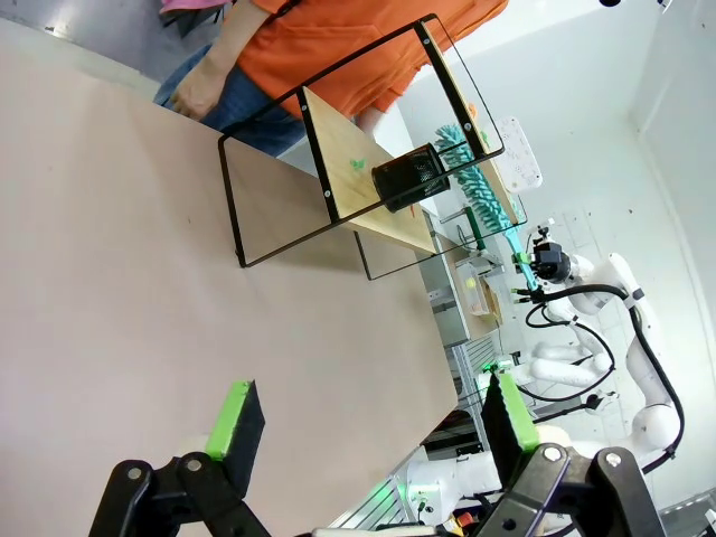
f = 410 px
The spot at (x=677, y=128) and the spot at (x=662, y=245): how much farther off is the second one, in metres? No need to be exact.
Approx. 0.6 meters
